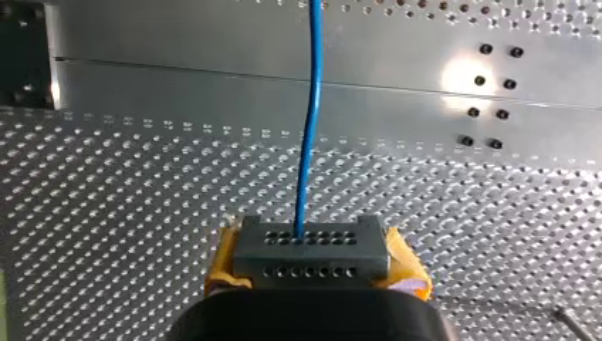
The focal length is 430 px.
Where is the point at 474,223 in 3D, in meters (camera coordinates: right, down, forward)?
(0.188, 0.045, 0.470)

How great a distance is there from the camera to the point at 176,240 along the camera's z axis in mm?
477

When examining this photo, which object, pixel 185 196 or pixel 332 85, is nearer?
pixel 332 85

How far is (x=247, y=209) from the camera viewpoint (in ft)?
1.527

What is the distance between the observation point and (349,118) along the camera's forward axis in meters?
0.434

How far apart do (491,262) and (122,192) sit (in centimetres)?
41.5

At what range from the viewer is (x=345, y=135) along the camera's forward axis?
44.0 centimetres

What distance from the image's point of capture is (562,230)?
1.547 ft

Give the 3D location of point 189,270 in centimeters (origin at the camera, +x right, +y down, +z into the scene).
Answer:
(-13.0, 10.1, 49.0)

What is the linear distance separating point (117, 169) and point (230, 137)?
0.414 feet

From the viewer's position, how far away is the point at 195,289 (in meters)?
0.496

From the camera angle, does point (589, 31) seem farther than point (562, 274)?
No

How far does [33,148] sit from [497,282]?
0.525 m

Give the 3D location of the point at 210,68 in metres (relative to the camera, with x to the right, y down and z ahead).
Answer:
(-0.090, -0.111, 0.419)

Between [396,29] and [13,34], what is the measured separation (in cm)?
36.5

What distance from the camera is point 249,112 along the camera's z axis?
1.421ft

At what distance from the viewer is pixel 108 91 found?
1.400ft

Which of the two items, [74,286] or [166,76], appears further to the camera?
[74,286]

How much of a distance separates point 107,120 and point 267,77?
0.169 m

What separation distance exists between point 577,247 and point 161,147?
467 millimetres

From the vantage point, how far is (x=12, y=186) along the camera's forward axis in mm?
458
